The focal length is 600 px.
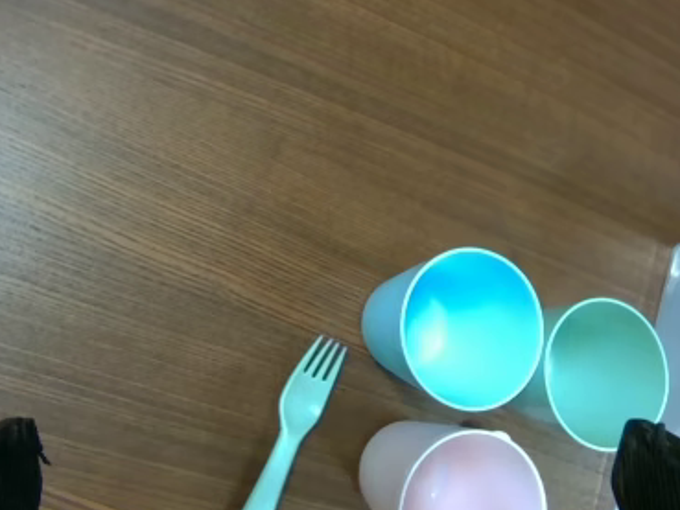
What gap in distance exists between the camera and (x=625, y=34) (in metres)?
0.437

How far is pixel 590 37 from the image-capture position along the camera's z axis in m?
0.427

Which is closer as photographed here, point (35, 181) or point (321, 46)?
point (35, 181)

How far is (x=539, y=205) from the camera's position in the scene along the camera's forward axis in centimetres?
40.0

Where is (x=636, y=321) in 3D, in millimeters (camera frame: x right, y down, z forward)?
(156, 35, 316)

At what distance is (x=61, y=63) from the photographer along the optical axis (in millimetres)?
318

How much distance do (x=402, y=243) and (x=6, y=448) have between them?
29.7 centimetres

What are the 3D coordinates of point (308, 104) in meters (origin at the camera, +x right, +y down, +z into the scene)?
(-0.019, -0.091, 0.359)

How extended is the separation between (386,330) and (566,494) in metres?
0.187

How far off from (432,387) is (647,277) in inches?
8.03

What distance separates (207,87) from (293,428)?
0.652 ft

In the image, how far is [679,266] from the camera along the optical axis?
42.1 cm

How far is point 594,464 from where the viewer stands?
39.4cm

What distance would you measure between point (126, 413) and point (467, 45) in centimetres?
30.9

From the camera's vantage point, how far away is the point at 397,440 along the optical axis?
313 mm

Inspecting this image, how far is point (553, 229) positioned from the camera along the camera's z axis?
402mm

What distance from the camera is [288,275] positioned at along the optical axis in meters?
0.345

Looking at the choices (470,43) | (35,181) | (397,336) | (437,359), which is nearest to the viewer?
(397,336)

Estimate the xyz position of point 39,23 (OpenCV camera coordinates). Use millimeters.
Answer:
(-163, -126, 317)

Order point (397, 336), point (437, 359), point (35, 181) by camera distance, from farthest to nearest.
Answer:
point (437, 359) → point (35, 181) → point (397, 336)

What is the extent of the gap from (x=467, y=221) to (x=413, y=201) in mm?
39

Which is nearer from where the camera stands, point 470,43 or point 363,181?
point 363,181
